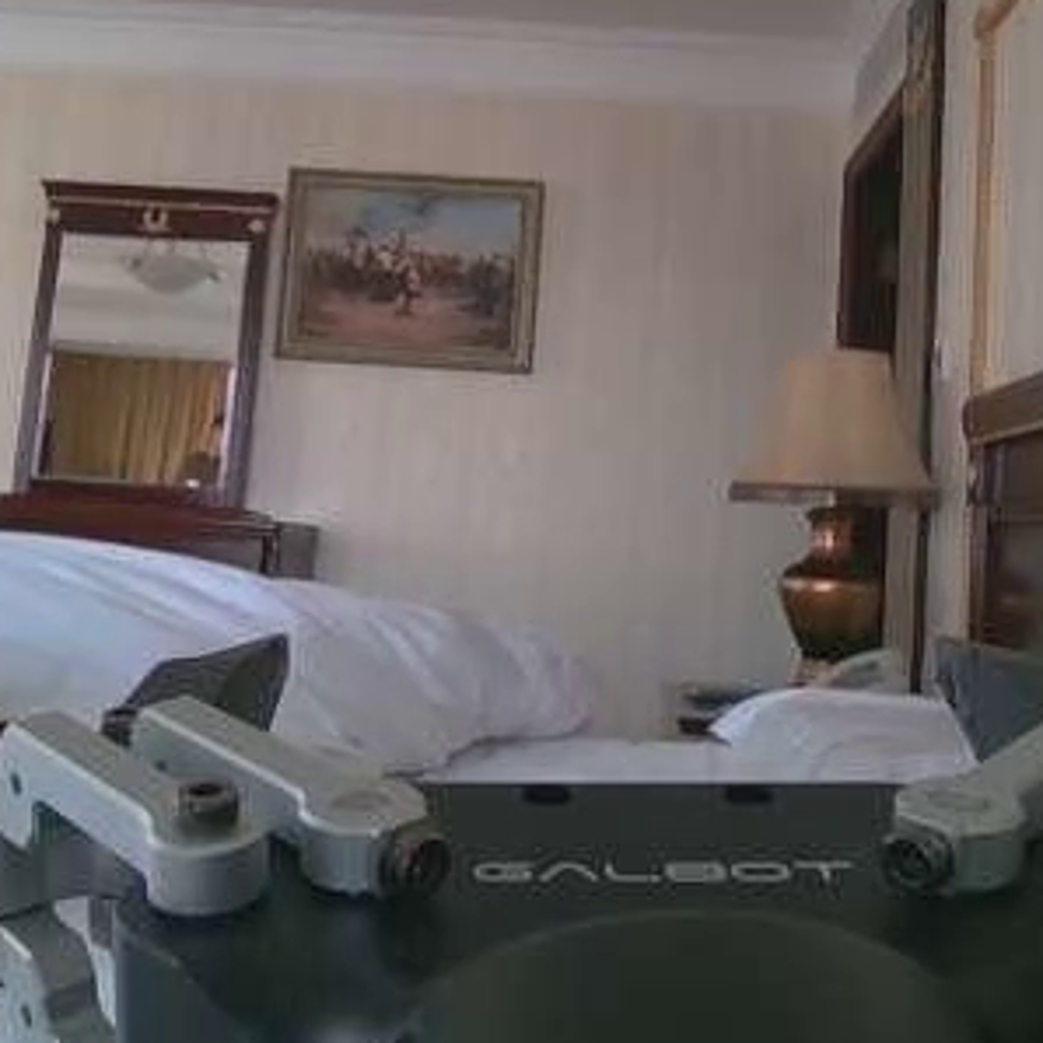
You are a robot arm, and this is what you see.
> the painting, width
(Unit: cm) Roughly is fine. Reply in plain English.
The painting: about 76 cm.
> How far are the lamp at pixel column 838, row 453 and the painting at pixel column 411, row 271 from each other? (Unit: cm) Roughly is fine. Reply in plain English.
The distance is about 183 cm.
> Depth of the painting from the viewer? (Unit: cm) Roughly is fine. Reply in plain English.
421 cm or so.
